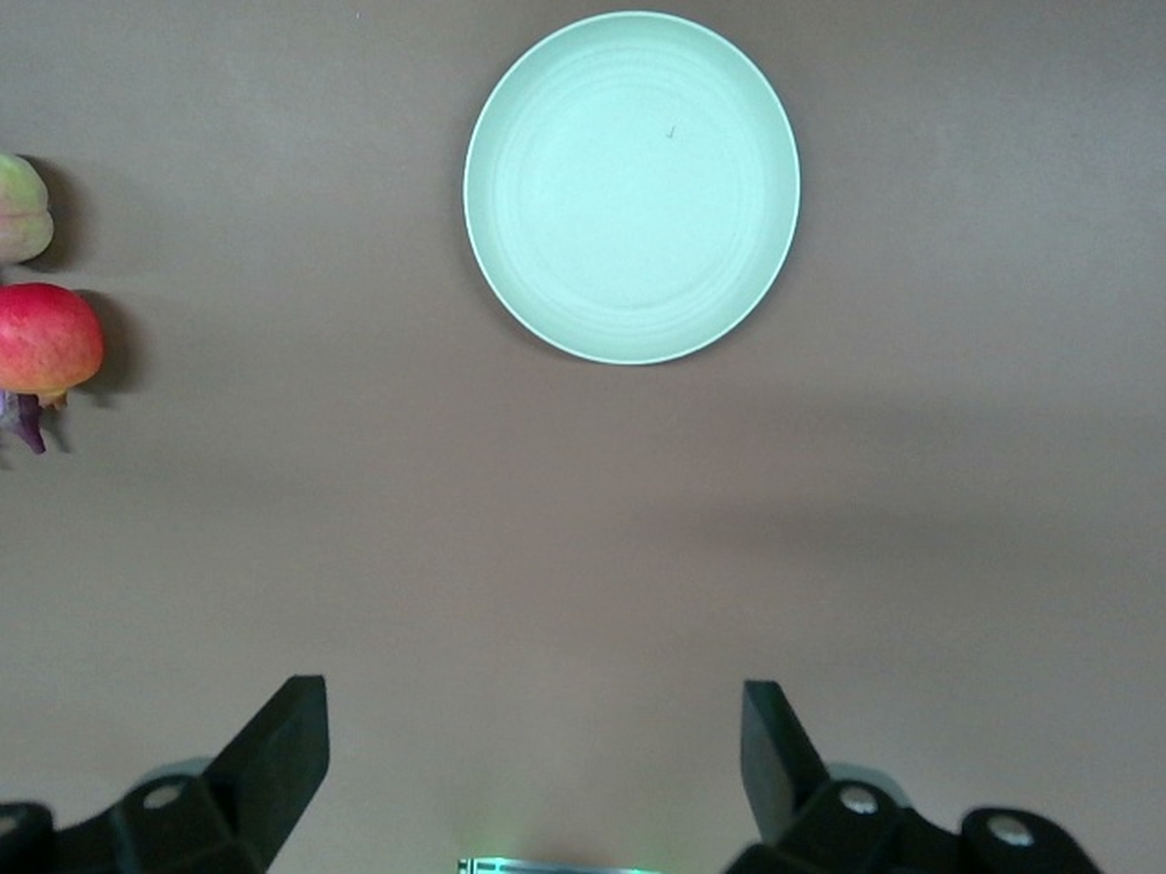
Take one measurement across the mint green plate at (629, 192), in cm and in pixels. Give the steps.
Physical size ≈ 22.6 cm
Opposite edges: (465, 188), (798, 188)
Size in the image = 798 - 465 = 333 px
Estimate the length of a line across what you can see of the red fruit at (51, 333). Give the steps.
Physical size ≈ 8.5 cm
Opposite edges: (51, 284), (51, 405)
Size in the image = 405 - 284 = 121 px
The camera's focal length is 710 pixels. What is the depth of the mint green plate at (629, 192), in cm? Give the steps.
Depth = focal length * physical size / size in the image = 710 * 22.6 / 333 = 48.2 cm
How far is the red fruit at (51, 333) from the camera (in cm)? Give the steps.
Depth = focal length * physical size / size in the image = 710 * 8.5 / 121 = 49.9 cm
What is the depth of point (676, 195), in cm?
49.1
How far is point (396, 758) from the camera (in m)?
0.637
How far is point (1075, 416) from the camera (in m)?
0.531
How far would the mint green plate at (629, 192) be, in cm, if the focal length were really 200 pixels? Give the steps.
Depth = focal length * physical size / size in the image = 200 * 22.6 / 333 = 13.6 cm
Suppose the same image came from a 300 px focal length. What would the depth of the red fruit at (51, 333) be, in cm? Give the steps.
Depth = focal length * physical size / size in the image = 300 * 8.5 / 121 = 21.1 cm
